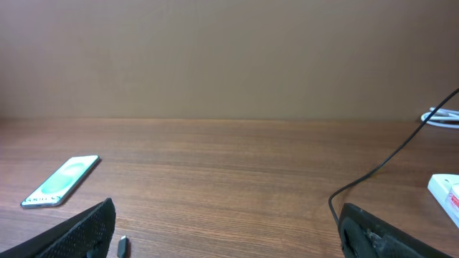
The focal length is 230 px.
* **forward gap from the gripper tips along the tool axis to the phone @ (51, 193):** 24.3 cm
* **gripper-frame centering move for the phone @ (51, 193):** 30.6 cm left, 19.7 cm down
